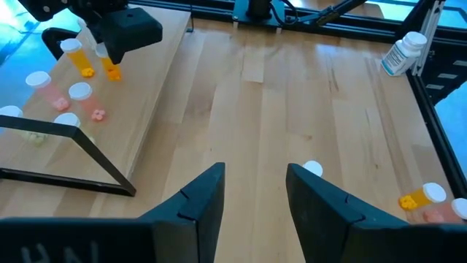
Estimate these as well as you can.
Q1. Suppose a hand presses on the camera-view right side of the white cap located at [38, 79] and shoves it sideways; will the white cap located at [38, 79] go away from the gripper or toward the gripper?
A1. away from the gripper

Q2. Someone sharing the camera's viewpoint is told to glance toward the white cap located at [38, 79]. With 12 o'clock straight ahead, should they glance nearer 9 o'clock or 3 o'clock?
A2. 9 o'clock

